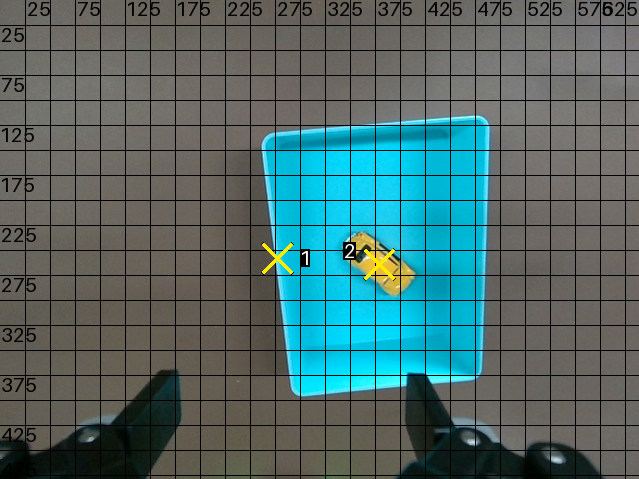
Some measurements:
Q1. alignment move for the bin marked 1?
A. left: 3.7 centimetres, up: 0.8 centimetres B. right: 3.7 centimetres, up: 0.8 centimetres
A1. A. left: 3.7 centimetres, up: 0.8 centimetres

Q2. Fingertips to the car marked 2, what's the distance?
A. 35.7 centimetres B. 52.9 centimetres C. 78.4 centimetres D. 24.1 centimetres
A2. A. 35.7 centimetres

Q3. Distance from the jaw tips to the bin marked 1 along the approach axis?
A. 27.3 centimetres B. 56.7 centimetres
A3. A. 27.3 centimetres

